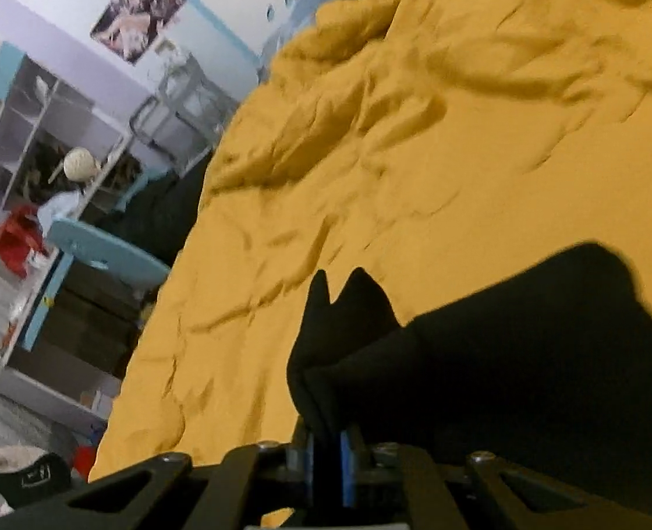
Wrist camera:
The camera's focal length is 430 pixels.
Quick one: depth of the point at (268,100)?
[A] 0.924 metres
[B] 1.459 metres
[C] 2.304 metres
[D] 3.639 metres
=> A
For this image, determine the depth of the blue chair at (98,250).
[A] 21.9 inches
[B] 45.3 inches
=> B
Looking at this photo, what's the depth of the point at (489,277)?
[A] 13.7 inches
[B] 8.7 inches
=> A
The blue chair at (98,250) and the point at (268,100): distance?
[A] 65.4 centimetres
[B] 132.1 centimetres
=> A
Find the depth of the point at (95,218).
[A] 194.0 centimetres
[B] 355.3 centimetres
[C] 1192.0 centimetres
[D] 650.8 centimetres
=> A
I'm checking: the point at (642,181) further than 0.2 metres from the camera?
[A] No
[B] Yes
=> B
